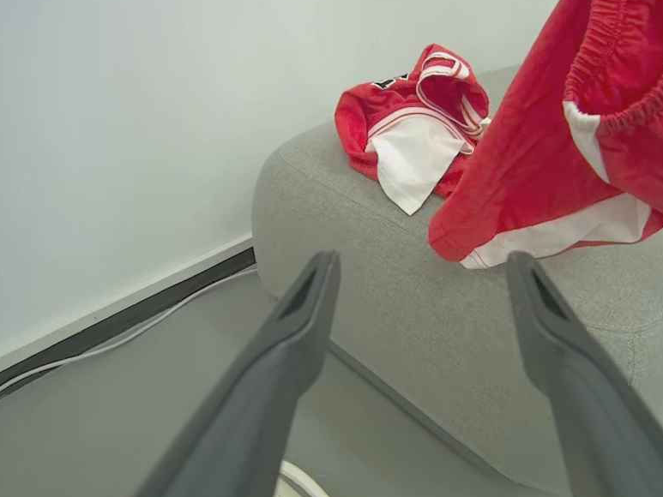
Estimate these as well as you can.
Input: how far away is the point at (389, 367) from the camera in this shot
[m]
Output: 0.482 m.
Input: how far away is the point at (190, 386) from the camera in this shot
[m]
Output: 0.617 m.
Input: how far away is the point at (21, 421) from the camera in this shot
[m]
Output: 0.576 m.
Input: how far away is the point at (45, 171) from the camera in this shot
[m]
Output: 0.532 m.
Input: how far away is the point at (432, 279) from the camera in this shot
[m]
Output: 0.390 m.
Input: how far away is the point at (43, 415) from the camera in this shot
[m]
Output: 0.582 m.
